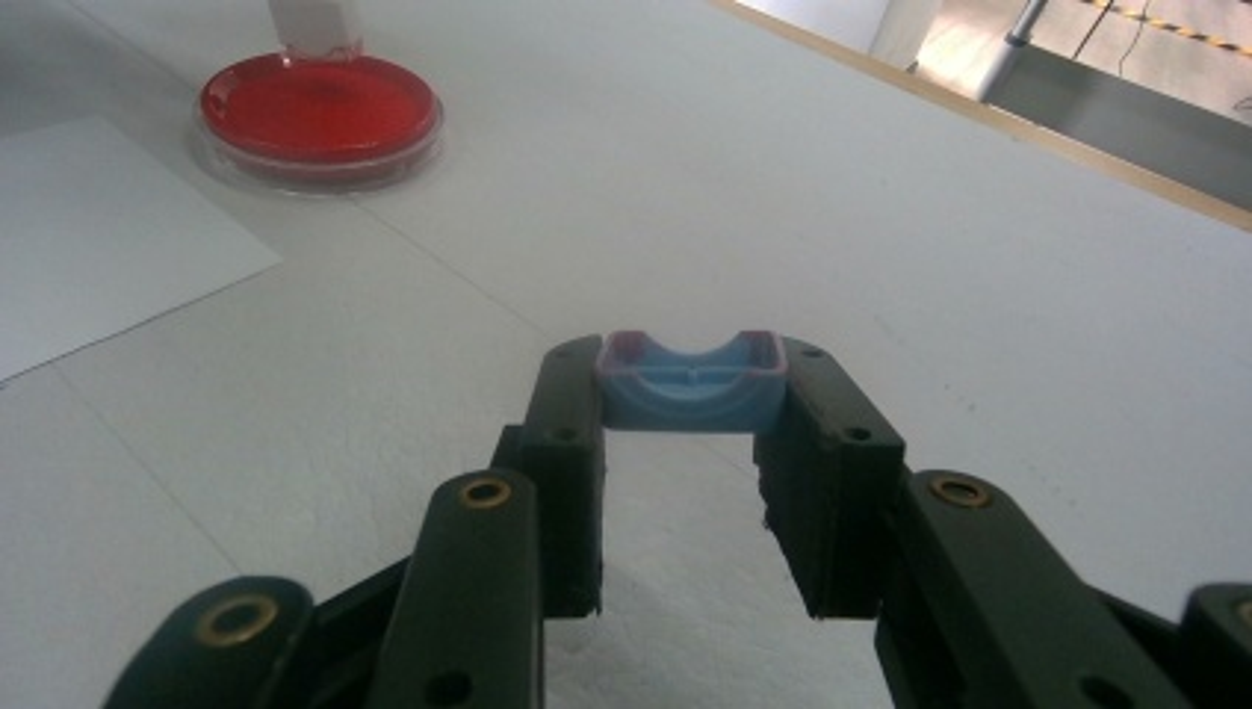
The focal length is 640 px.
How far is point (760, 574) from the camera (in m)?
0.14
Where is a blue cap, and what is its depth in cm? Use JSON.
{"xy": [689, 391], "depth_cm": 7.8}
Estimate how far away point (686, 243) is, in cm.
22.4
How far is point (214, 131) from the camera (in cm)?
20.1
